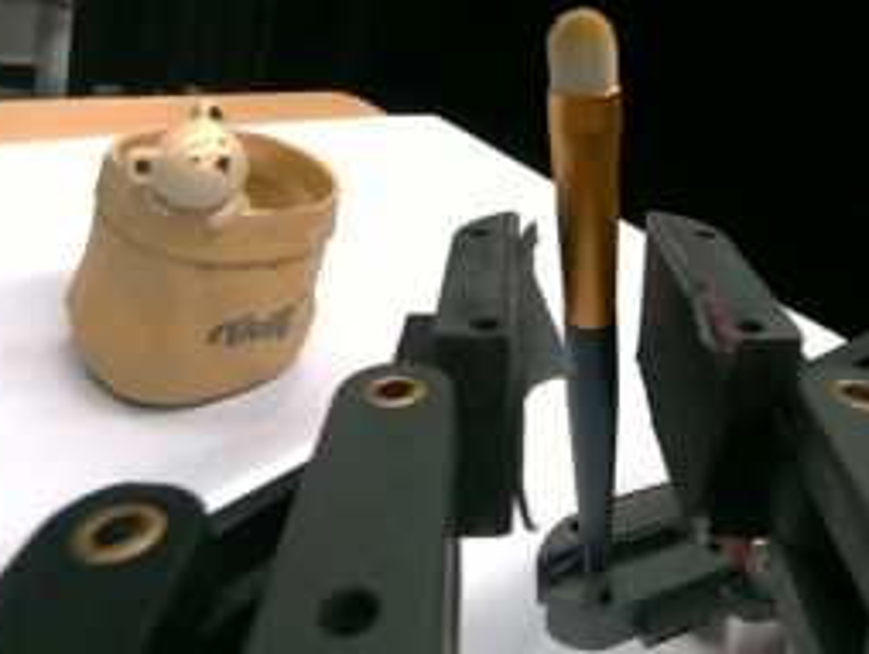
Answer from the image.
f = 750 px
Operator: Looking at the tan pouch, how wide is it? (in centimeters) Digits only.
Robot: 7.6
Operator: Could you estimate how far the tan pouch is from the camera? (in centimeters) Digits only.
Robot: 23.6
